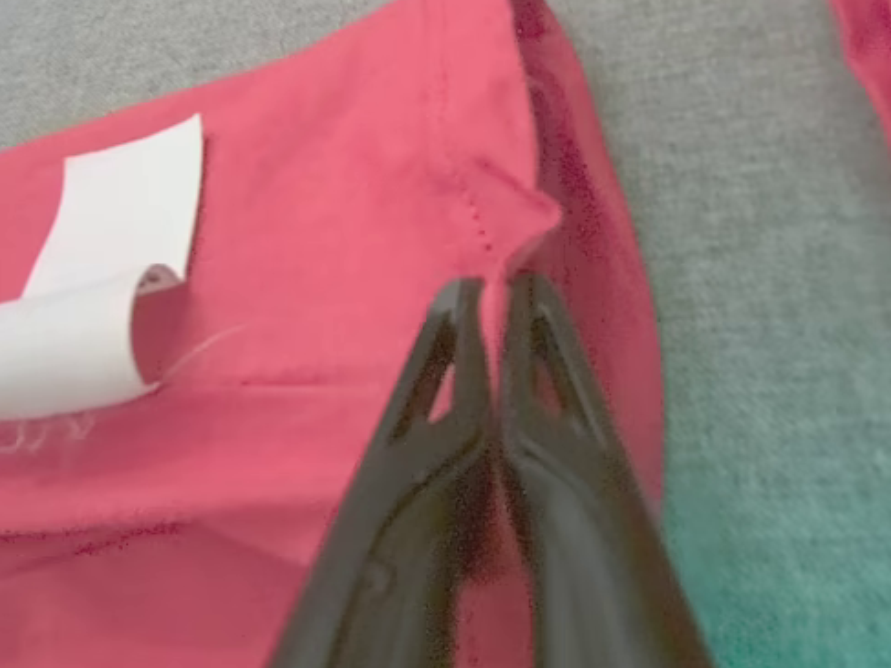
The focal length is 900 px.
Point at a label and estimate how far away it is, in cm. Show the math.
Position in the image: (83, 310)
Endpoints: (8, 420), (202, 138)
Span in pixels = sqrt((202 - 8)**2 + (420 - 138)**2) = 342 px
Real span ~ 4.9 cm
Distance from the camera = focal length * real span / span in pixels = 900 * 4.9 / 342 = 12.9 cm
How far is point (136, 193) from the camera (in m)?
0.140
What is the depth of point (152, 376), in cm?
12.0
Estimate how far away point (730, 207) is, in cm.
12.9
